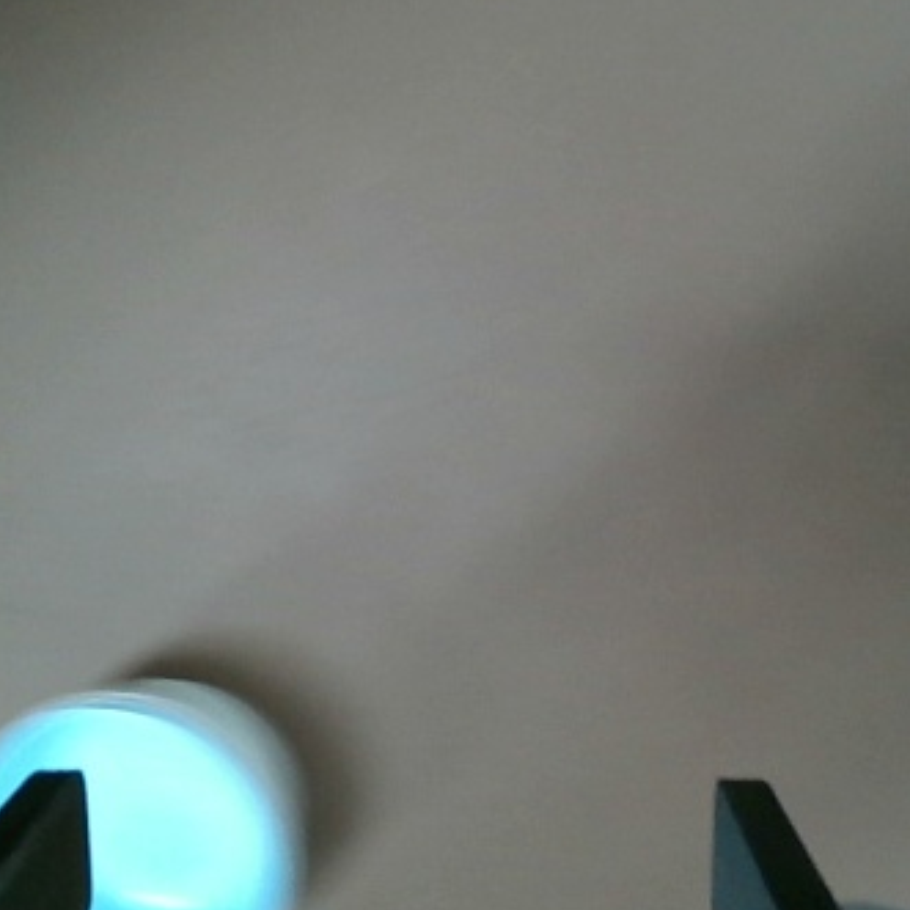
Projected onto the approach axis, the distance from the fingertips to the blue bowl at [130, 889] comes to 0.234 m.
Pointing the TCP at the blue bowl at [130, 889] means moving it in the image down.
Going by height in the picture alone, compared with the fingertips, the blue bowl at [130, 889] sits lower.
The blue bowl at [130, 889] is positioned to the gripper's left.
